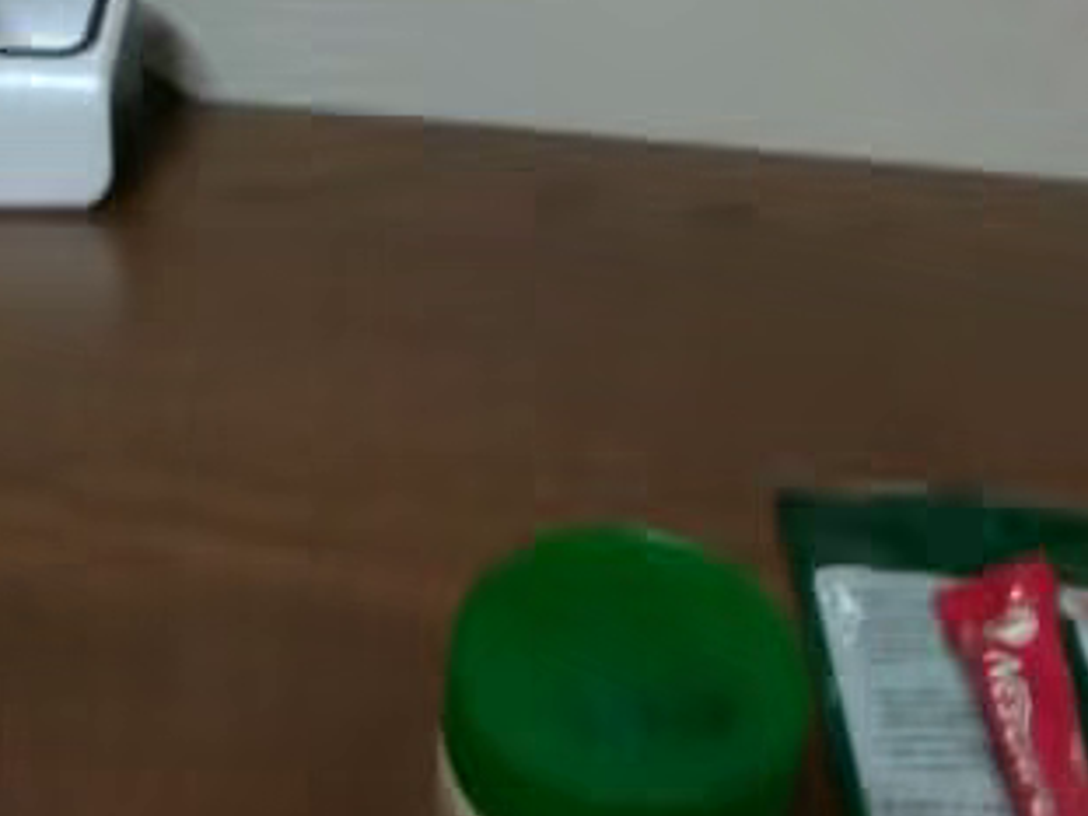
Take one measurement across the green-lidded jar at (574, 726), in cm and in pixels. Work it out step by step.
Physical size ≈ 6.5 cm
Endpoints: (439, 726), (806, 726)
Apparent size = 806 − 439 = 367 px
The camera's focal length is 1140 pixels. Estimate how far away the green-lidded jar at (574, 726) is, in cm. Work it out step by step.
Depth = focal length × physical size / apparent size = 1140 × 6.5 / 367 = 20.2 cm
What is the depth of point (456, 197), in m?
0.55
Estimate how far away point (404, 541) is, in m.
0.34
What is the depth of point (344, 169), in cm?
56.1
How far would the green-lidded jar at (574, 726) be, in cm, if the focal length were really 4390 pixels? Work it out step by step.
Depth = focal length × physical size / apparent size = 4390 × 6.5 / 367 = 77.8 cm
